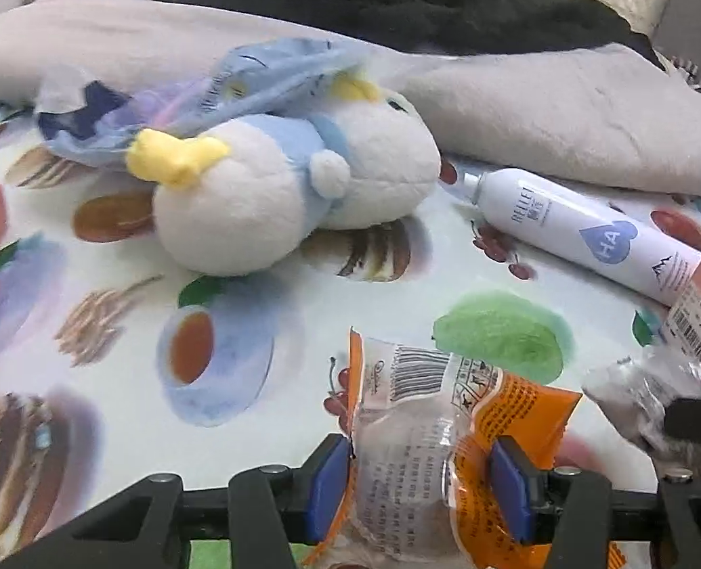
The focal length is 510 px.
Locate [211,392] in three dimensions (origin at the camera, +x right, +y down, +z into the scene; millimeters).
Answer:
(-75, 56, 261)

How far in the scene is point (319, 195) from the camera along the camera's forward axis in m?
0.304

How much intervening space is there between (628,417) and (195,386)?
0.220 metres

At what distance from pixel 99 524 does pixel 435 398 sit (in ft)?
0.330

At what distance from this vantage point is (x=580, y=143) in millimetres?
502

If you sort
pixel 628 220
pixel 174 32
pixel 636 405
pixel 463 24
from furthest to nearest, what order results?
pixel 463 24 > pixel 174 32 > pixel 628 220 > pixel 636 405

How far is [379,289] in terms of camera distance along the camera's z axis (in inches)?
13.63

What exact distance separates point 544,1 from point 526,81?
261mm

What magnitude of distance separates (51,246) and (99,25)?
355 millimetres

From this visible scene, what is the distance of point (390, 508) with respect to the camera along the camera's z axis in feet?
0.428

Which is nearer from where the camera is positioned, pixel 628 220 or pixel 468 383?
pixel 468 383

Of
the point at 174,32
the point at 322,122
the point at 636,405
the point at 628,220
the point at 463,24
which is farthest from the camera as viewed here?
the point at 463,24

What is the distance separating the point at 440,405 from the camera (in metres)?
0.145

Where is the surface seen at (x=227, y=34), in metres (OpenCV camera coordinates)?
(-0.148, -0.287, 0.522)

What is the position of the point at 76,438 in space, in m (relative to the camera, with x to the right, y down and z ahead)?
(-0.142, 0.073, 0.222)

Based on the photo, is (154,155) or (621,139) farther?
(621,139)

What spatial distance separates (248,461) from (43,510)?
4.25 inches

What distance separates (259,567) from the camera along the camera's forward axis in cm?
6.6

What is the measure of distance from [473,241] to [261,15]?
17.20 inches

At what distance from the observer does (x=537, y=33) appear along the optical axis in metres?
0.671

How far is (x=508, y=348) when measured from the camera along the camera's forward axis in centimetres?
32.3

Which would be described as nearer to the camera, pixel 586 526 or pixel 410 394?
pixel 586 526

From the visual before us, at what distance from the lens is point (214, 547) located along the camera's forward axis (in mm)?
192
